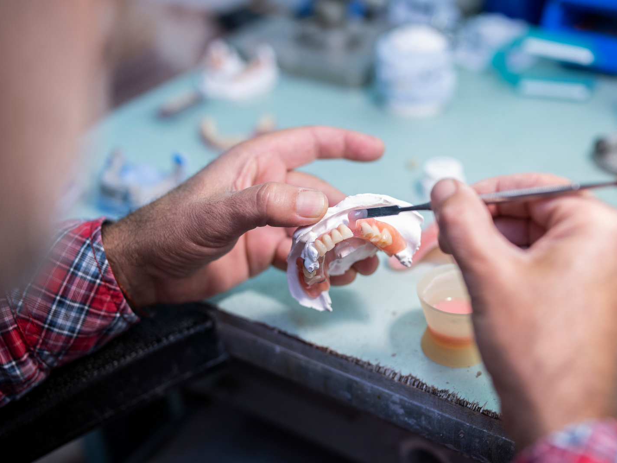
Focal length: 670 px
At full length, the white plaster dental cast at (346,245) measures close to 76 mm.
Physically, the plastic cup at (444,324) is about 54 mm in length.
